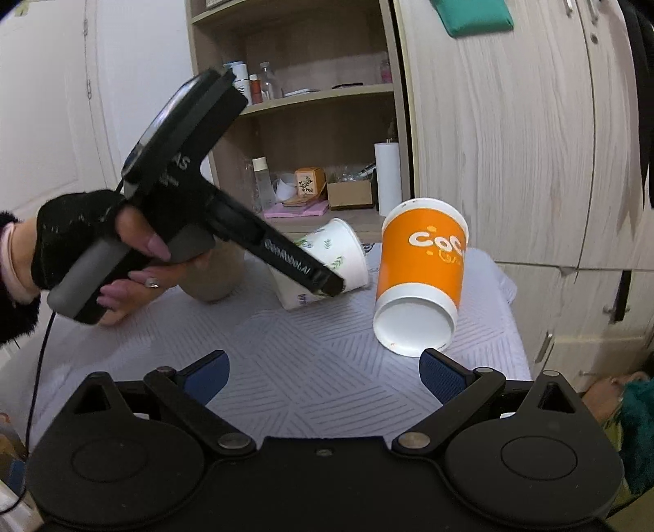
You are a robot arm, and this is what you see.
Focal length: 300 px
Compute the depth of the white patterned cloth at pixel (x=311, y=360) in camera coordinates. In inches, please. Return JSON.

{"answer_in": 9}

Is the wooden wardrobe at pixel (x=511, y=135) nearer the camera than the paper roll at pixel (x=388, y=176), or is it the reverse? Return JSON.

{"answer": "wooden wardrobe"}

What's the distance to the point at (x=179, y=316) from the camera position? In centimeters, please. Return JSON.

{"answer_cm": 31}

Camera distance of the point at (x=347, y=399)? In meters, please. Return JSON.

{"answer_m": 0.20}

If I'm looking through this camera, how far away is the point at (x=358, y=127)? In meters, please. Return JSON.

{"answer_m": 0.83}

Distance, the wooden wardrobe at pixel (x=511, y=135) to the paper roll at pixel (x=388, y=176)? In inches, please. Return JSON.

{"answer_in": 12}

